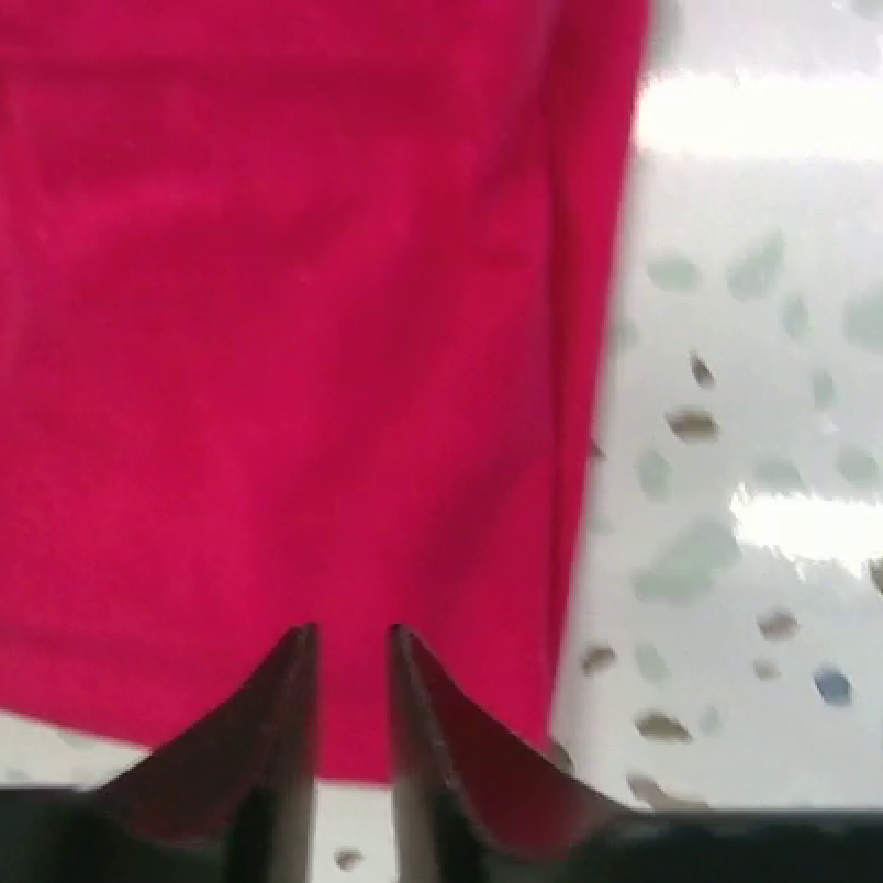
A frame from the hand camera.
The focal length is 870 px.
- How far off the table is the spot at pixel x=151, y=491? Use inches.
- 0.6 in.
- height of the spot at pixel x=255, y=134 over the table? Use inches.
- 0.9 in.
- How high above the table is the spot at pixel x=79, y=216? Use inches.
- 0.8 in.
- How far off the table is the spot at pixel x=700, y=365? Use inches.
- 0.0 in.
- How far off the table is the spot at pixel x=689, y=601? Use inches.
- 0.0 in.
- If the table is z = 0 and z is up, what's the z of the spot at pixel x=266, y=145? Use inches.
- 0.9 in.
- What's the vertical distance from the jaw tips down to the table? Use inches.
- 3.3 in.
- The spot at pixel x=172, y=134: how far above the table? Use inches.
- 1.0 in.
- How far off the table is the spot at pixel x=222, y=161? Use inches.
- 0.9 in.
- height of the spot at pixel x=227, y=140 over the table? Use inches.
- 0.9 in.
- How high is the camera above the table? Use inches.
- 8.3 in.
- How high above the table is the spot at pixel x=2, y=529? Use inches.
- 0.7 in.
